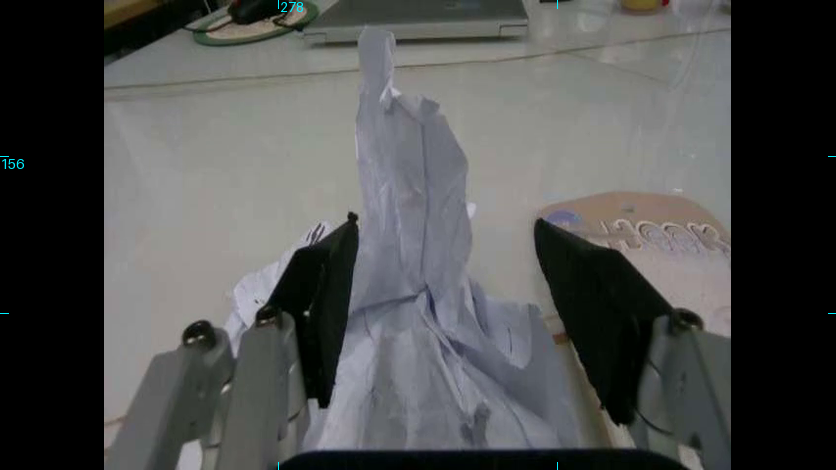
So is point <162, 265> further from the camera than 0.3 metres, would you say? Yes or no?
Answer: No.
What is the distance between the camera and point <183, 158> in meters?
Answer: It's about 0.281 metres away.
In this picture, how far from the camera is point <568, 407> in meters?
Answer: Its depth is about 0.129 metres.
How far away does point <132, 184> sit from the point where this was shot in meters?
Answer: About 0.261 metres.
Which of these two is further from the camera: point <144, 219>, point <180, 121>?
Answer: Point <180, 121> is farther.
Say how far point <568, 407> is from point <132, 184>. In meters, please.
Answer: roughly 0.337 metres
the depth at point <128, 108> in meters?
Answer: Somewhere near 0.368 metres.
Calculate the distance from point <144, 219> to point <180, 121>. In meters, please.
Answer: Around 0.142 metres, point to point.
